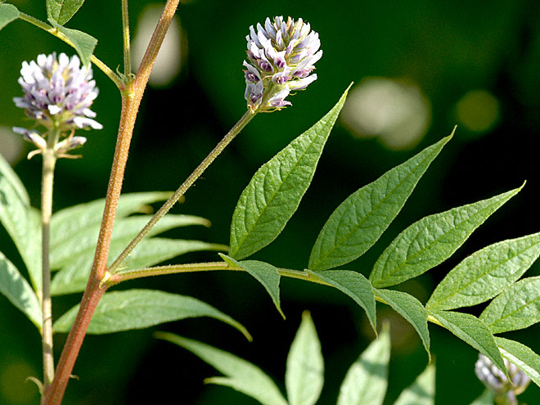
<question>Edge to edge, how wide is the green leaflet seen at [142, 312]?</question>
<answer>1 cm</answer>
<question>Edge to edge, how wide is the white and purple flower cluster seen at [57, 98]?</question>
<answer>2 cm</answer>
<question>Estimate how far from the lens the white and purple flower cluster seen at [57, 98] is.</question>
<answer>28 cm</answer>
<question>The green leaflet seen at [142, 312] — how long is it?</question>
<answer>5 cm</answer>
